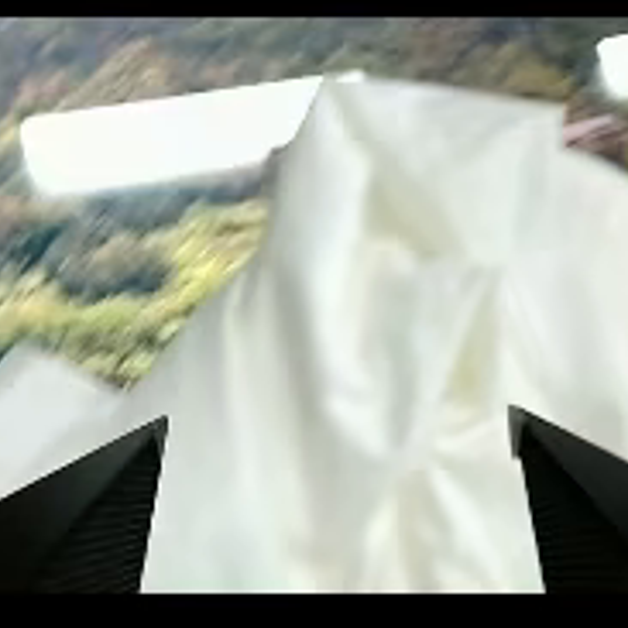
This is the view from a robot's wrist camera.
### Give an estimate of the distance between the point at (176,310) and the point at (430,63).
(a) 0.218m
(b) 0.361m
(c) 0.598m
a

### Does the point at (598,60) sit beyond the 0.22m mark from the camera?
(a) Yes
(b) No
a

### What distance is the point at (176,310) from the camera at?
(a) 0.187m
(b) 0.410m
b

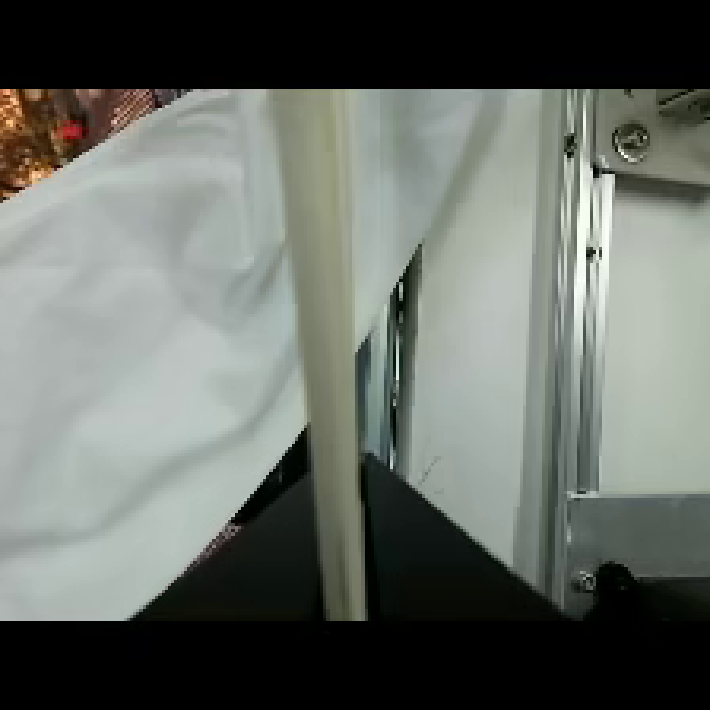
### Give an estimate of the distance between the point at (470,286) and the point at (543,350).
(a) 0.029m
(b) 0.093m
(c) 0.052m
c

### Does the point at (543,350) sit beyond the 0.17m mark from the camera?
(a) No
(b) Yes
b

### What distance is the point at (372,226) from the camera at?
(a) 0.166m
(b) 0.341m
b

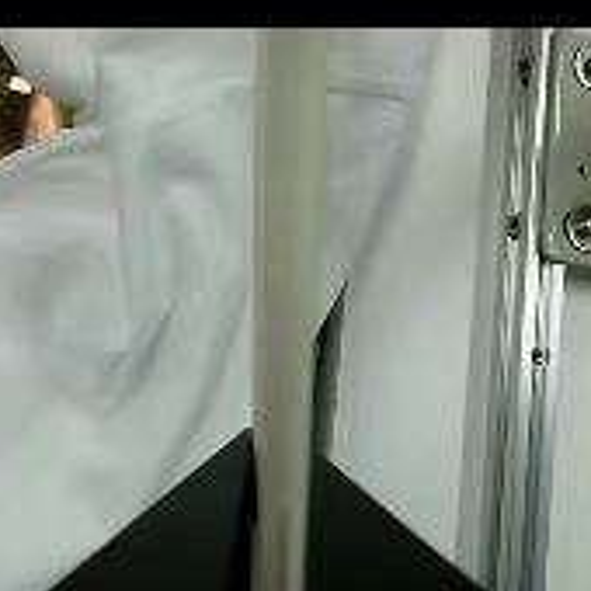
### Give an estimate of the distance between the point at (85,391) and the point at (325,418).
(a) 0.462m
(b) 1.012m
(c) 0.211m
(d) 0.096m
d

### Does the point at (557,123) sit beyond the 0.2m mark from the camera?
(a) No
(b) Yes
b

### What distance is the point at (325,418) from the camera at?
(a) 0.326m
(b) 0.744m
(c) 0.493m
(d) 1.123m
a

